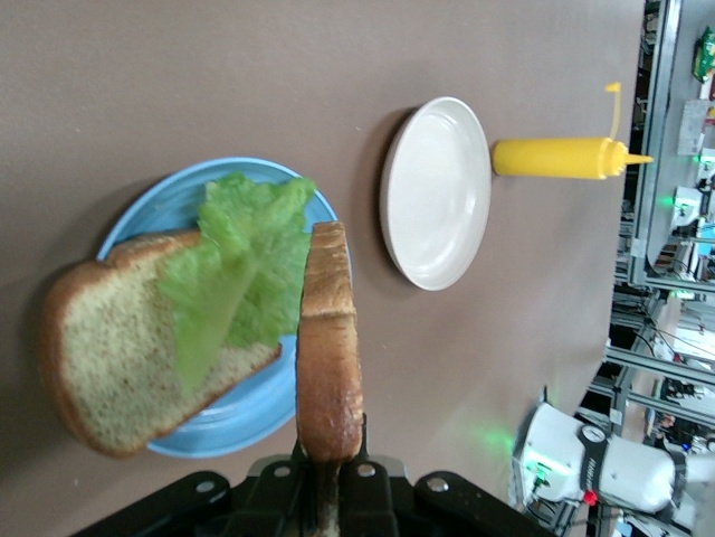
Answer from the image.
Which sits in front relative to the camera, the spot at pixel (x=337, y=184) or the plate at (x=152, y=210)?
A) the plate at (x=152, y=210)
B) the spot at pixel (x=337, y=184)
A
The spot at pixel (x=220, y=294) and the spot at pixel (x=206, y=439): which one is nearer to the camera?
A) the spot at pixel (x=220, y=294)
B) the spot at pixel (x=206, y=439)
A
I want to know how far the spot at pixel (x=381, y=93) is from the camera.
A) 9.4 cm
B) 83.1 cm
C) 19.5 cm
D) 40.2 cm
D
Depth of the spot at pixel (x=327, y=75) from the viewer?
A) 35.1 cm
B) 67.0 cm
A
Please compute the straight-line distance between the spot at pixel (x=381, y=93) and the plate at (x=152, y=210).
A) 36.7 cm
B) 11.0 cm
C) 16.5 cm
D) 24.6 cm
D
